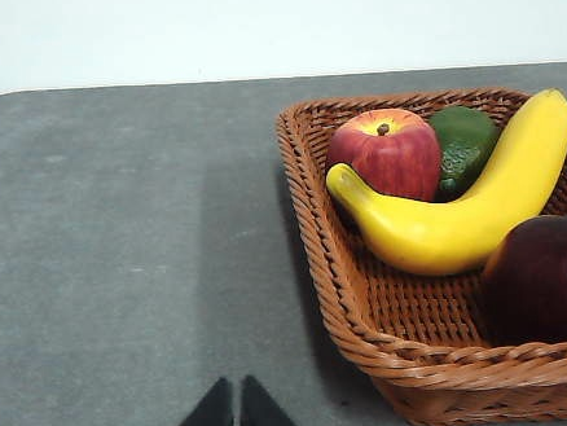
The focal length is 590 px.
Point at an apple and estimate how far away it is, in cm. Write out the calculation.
Pixel: (390, 145)
Edge pixels: (331, 139), (440, 161)
Span in the image = sqrt((440 - 331)^2 + (161 - 139)^2) = 111 px
Real span ≈ 6.5 cm
Depth = focal length * real span / span in the image = 590 * 6.5 / 111 = 34.5 cm
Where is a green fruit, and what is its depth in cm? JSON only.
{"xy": [467, 132], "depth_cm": 38.0}
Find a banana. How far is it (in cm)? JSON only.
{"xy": [422, 238], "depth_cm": 30.0}
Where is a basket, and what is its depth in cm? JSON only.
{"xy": [533, 382], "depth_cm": 20.3}
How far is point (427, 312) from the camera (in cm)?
30.9
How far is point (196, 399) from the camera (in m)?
0.275
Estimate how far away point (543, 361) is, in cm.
20.7
